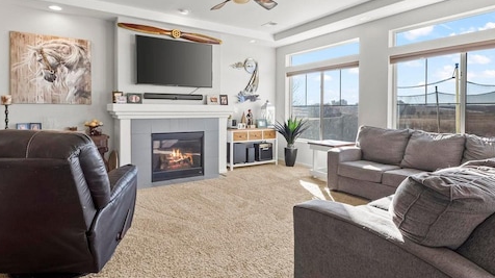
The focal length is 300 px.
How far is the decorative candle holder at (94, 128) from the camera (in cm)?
436.7
